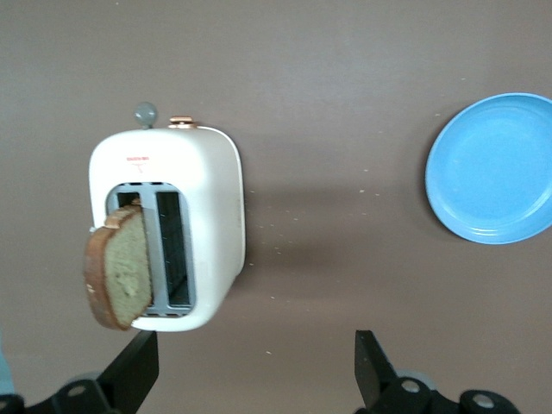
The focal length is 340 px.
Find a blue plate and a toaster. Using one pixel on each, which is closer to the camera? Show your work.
Blue plate: at (489, 161), depth ~ 44.5 cm
Toaster: at (181, 168), depth ~ 32.2 cm
Compare the depths: 32.2 < 44.5
Closer: toaster
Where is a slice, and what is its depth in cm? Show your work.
Location: (117, 276)
Opposite edges: (110, 215), (124, 329)
Span in the image = sqrt((124 - 110)**2 + (329 - 215)**2) = 115 px
True span ~ 10.7 cm
Distance = focal length * true span / span in the image = 340 * 10.7 / 115 = 31.6 cm
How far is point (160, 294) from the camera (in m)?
0.358
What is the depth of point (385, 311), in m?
0.516
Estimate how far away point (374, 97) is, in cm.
44.5
